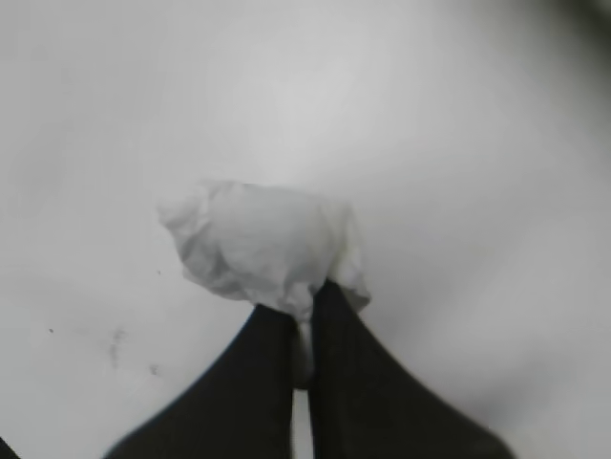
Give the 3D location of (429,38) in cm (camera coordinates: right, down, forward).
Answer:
(4.2, -6.1, 16.5)

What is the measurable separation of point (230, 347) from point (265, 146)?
0.345ft

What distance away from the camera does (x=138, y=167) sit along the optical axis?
0.185 meters

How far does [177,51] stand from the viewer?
0.176 m

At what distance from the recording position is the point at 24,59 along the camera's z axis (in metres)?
0.184

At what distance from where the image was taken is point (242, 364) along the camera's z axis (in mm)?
78

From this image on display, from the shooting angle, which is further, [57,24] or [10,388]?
[10,388]

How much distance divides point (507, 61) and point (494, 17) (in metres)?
0.015

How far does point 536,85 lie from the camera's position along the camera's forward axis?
16.4cm

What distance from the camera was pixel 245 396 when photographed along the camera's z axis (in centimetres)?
6.9

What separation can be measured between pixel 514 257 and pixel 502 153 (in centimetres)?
3.9

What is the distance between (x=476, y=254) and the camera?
0.578 ft

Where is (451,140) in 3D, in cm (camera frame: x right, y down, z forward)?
(5.2, -2.6, 17.0)

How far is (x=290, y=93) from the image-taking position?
0.569 feet

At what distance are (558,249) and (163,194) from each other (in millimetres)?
150

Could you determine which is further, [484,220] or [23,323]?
[23,323]

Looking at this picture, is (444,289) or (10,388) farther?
(10,388)

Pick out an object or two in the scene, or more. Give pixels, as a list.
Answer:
- crumpled paper wad [263,249]
